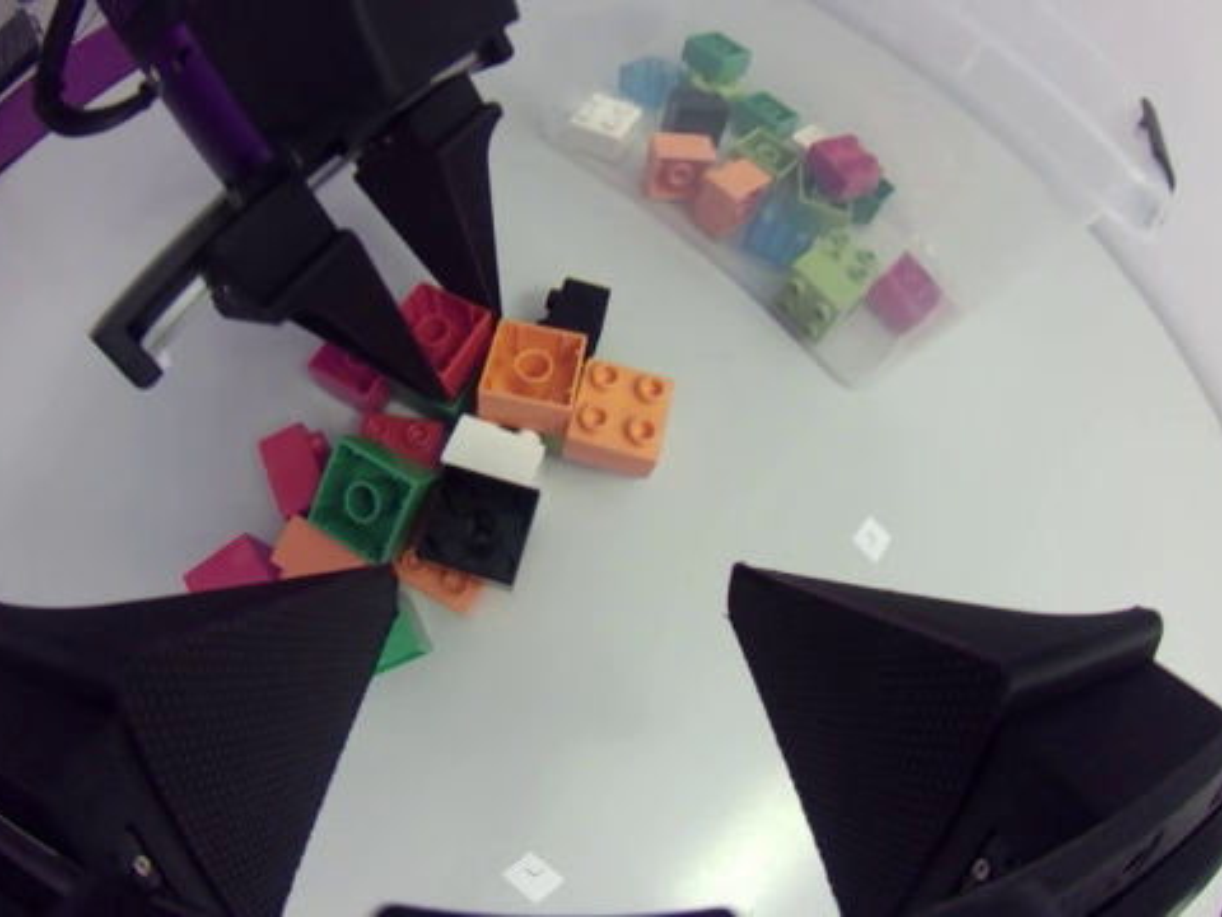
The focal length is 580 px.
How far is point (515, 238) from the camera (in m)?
0.27
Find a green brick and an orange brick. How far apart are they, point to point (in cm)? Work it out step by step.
Green brick: pixel (714, 54), depth ≈ 17.7 cm
Orange brick: pixel (625, 398), depth ≈ 19.5 cm
Gap across the image ≈ 13.3 cm
Depth gap = 19.5 − 17.7 = 1.8 cm
Straight-line distance = √(gap across the image² + depth gap²) = √(13.3² + 1.8²) = 13.4 cm
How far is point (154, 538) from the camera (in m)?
0.20
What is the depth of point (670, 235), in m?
0.28
